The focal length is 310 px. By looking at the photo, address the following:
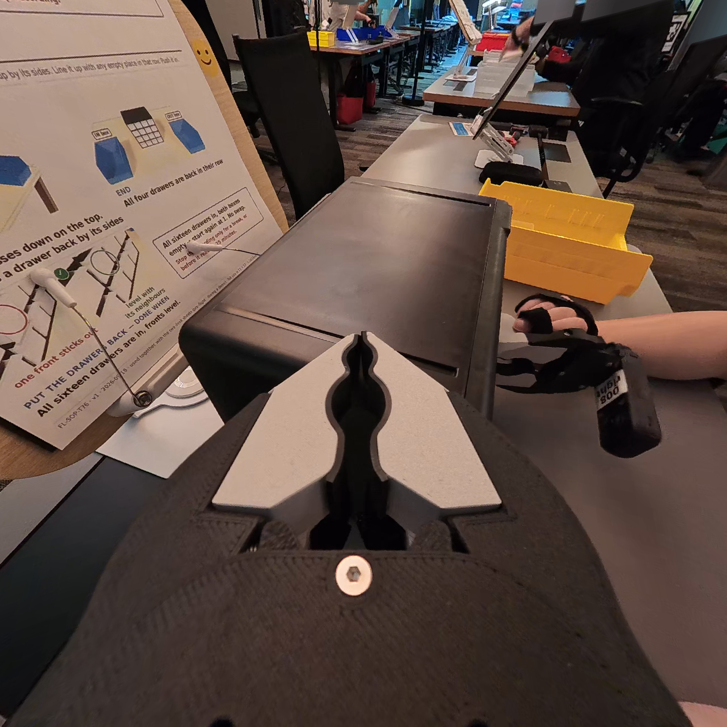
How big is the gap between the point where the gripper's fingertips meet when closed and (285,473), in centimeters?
9.2

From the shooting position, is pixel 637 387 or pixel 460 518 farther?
pixel 637 387

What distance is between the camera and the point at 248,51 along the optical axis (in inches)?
27.68

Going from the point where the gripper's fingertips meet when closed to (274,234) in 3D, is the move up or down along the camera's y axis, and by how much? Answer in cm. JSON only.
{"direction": "up", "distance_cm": 13.3}

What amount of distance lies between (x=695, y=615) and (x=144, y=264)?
0.53m

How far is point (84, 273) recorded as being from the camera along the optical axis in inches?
7.77

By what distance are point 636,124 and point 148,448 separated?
2478 mm

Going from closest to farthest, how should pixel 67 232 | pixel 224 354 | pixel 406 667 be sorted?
pixel 406 667 < pixel 224 354 < pixel 67 232

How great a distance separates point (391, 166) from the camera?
107.4 cm

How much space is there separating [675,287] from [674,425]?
2163 mm

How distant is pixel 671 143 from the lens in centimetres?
356.2

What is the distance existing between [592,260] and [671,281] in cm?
210.9

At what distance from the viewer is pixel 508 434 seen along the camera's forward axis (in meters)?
0.37

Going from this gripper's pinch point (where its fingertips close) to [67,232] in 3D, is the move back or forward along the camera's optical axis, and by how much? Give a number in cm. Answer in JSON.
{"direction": "forward", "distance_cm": 3.7}

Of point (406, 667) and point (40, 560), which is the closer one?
point (406, 667)

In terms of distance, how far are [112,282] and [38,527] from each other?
253 millimetres

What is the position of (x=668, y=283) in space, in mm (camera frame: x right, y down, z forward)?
(1870, -492, 1872)

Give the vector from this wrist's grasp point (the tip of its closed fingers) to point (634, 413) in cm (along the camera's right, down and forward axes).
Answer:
(23.7, 5.8, 11.4)

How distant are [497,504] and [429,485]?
0.047 feet

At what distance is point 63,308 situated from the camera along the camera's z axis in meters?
0.19

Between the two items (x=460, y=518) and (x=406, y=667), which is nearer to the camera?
(x=406, y=667)

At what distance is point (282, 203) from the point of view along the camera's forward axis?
2.39 m

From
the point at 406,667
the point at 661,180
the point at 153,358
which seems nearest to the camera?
the point at 406,667

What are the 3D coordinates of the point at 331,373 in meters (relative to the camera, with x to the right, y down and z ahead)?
(-0.011, 0.003, 0.105)

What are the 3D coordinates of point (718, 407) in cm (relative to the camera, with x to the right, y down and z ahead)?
(47.0, 5.9, 40.4)

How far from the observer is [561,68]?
5.396 ft

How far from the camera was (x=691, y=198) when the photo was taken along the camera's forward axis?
2789 millimetres
